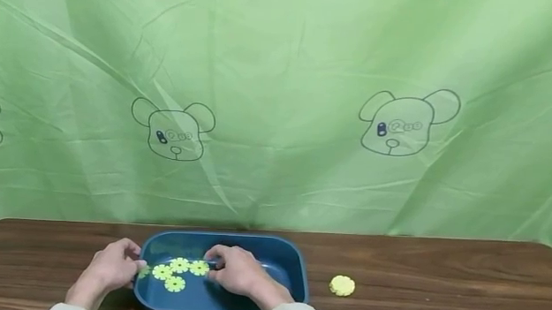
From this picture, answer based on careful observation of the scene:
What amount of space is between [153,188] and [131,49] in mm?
256

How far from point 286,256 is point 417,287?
0.668ft

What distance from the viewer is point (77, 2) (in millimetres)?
476

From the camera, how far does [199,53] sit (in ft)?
1.693

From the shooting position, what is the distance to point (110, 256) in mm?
494

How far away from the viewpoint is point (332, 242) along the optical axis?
0.753m

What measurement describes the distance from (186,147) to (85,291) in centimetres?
27.9

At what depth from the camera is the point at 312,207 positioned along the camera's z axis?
0.740 meters

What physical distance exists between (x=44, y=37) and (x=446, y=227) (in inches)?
27.83

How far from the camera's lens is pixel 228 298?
0.605 meters

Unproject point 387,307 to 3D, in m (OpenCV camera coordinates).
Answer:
(0.161, 0.249, 0.631)

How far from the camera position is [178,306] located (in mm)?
566

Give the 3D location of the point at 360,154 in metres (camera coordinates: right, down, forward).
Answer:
(0.120, 0.003, 0.665)

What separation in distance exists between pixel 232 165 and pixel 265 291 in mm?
218

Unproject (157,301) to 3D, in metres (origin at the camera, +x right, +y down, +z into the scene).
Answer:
(-0.170, 0.243, 0.571)

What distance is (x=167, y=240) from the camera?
2.281 feet

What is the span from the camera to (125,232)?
2.439 ft
